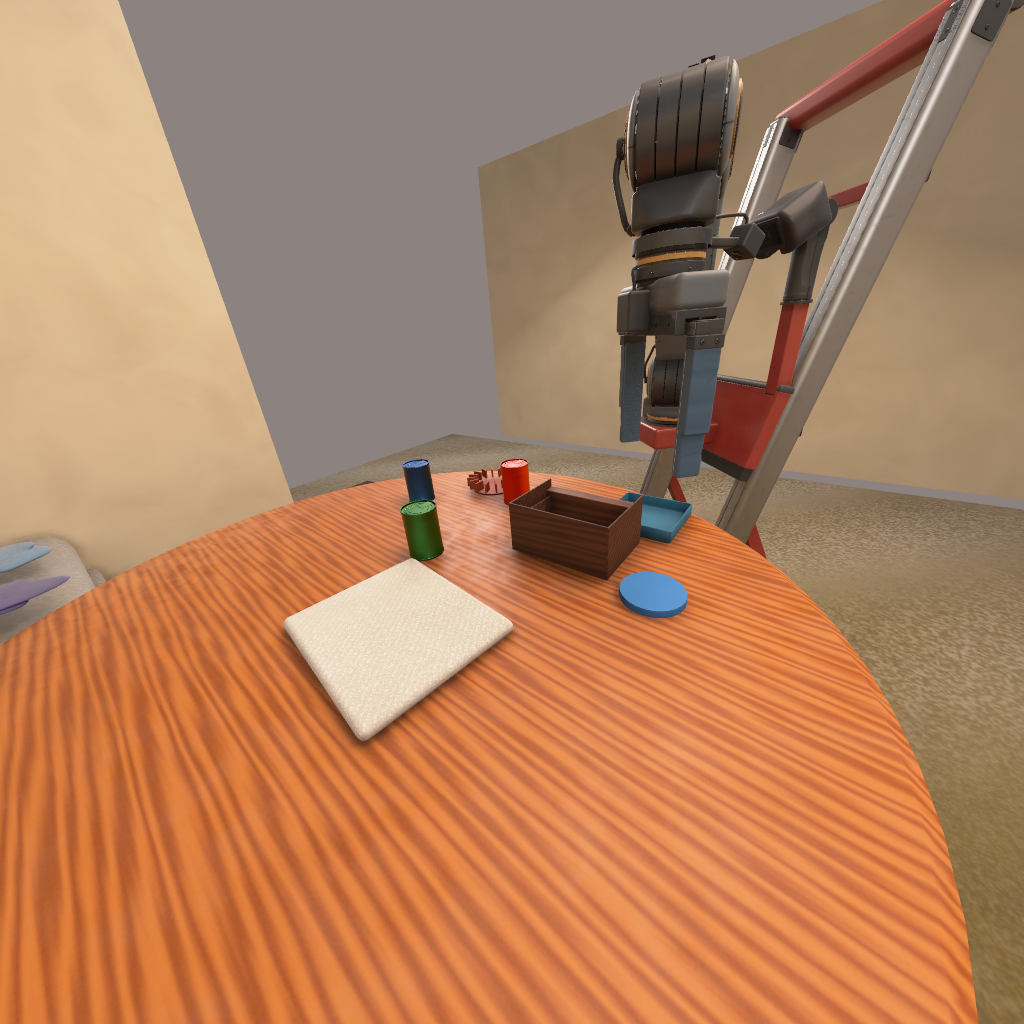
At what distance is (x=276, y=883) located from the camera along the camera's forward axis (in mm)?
283

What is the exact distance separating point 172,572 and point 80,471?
5.983ft

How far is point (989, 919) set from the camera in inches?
30.22

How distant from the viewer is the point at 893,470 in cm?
255.2

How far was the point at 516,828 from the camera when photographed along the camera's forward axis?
30.3cm

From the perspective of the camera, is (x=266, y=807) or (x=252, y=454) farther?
(x=252, y=454)

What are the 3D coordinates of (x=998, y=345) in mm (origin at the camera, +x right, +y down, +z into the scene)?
(2647, -906, 2098)

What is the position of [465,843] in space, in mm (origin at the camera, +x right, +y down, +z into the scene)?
(-36, 255, 297)

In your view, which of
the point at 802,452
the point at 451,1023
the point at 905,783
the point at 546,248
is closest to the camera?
the point at 451,1023

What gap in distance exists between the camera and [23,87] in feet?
4.879

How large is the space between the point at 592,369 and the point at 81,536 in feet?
11.739

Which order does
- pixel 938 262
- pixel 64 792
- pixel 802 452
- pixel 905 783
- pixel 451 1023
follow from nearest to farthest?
pixel 451 1023
pixel 905 783
pixel 64 792
pixel 938 262
pixel 802 452

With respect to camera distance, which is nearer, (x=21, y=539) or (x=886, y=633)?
(x=886, y=633)

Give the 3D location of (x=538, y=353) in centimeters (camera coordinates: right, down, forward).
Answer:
(26.2, -156.9, 381.5)

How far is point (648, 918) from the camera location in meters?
0.252

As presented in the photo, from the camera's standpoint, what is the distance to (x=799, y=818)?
0.968ft

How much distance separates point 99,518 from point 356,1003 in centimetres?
256.9

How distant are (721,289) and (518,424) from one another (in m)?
4.062

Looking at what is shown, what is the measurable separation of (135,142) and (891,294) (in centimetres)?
397.6

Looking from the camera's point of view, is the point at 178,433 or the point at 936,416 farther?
the point at 936,416

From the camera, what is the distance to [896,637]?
4.651 ft

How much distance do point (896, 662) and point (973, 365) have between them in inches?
80.66

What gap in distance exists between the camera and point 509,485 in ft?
2.721
